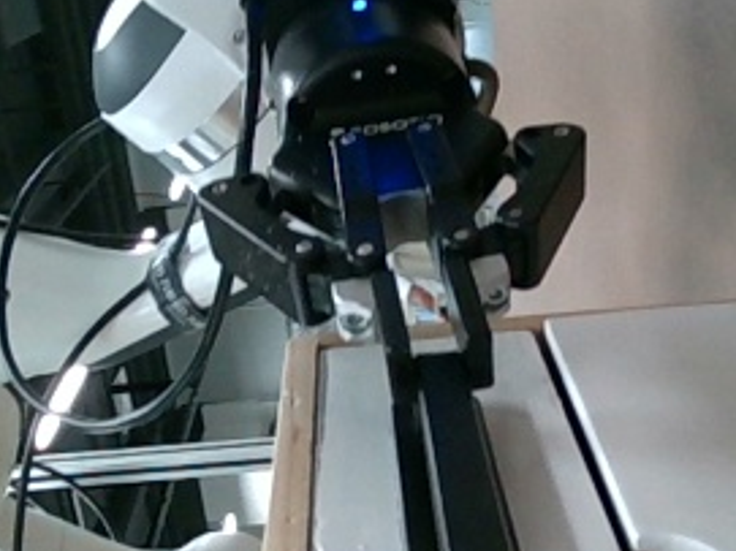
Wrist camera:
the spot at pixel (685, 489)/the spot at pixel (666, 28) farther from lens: the spot at pixel (666, 28)
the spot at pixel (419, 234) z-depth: 12.6 in
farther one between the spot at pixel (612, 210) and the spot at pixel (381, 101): the spot at pixel (612, 210)
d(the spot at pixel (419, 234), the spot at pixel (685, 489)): 4.3 in
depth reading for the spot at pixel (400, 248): 12.6 in
